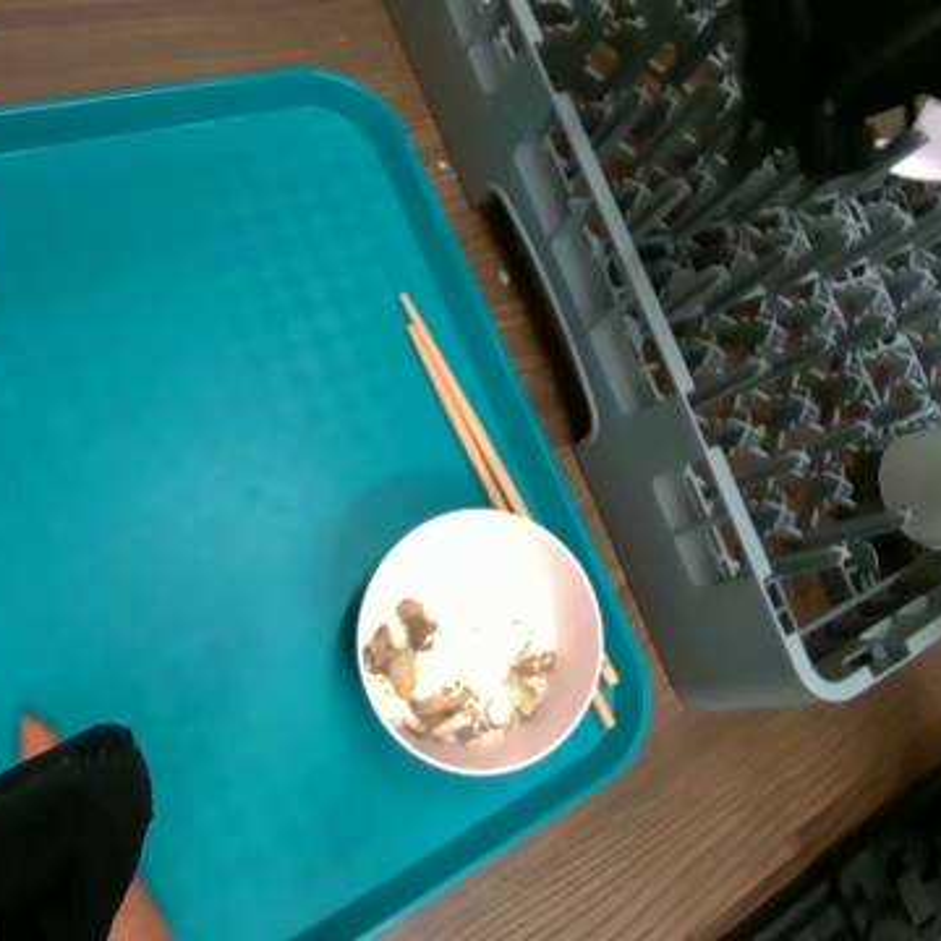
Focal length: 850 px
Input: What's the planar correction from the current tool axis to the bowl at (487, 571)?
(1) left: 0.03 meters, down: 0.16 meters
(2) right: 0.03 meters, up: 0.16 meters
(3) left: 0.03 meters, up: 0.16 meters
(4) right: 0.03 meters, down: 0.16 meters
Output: 1
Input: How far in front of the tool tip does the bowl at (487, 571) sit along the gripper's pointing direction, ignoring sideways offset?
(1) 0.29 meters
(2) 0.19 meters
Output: 1
